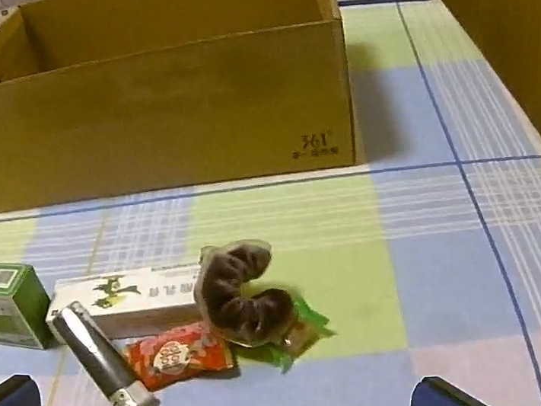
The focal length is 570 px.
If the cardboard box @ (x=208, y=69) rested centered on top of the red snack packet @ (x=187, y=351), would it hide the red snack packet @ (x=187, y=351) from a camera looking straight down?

Yes

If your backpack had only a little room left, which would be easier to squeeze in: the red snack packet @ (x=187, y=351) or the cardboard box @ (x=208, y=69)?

The red snack packet

